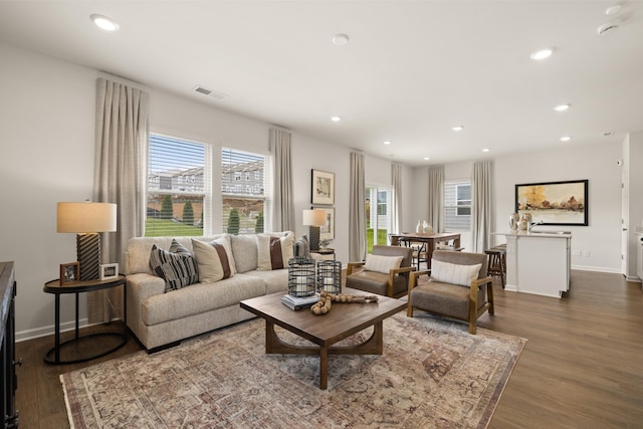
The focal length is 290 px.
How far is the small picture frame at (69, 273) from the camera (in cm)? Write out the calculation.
Edges: (69, 262), (69, 283)
Real span ≈ 18.3 cm
Span in the image = 283 − 262 = 21 px
Depth = focal length × real span / span in the image = 290 × 18.3 / 21 = 252.7 cm
